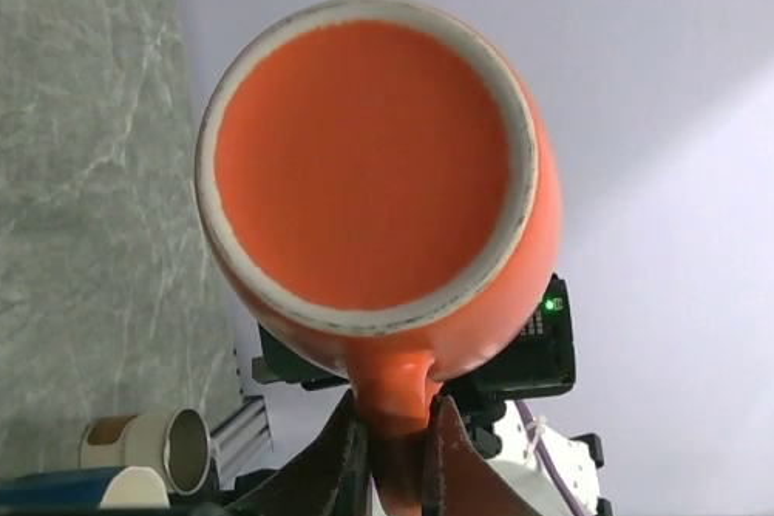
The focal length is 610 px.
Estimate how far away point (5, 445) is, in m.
0.438
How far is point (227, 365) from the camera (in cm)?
81.3
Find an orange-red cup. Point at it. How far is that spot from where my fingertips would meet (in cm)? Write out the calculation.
Where the fingertips would meet: at (407, 405), depth: about 14.9 cm
Orange-red cup: at (377, 175), depth: about 9.9 cm
Ahead = object depth - fingertip depth = 9.9 - 14.9 = -5.0 cm
Right of the fingertips: about -0.3 cm
Down from the fingertips: about -4.4 cm
Straight-line distance = sqrt(ahead^2 + right^2 + down^2) = sqrt((-5.0)^2 + (-0.3)^2 + (-4.4)^2) = 6.7 cm
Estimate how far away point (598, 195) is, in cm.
82.3
